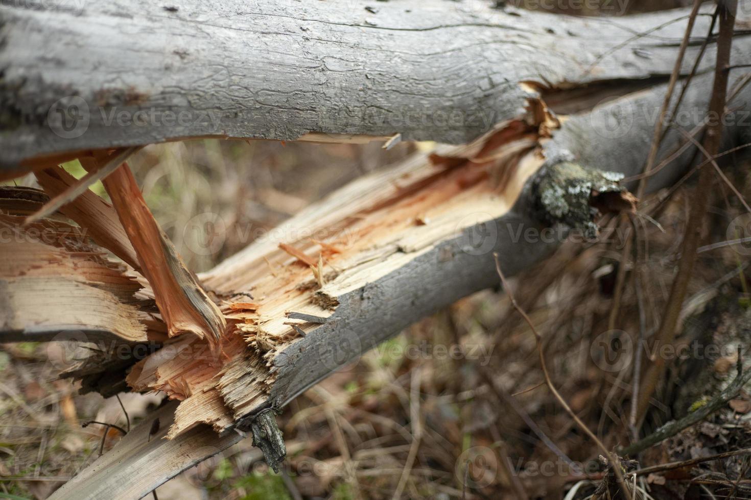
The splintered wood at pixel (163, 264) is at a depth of 0.411 m.
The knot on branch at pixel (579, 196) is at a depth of 0.475 m.
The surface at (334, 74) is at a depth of 0.422 m.
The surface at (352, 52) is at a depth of 0.434 m.
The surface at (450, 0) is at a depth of 0.538 m.
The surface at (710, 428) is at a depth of 0.489 m.
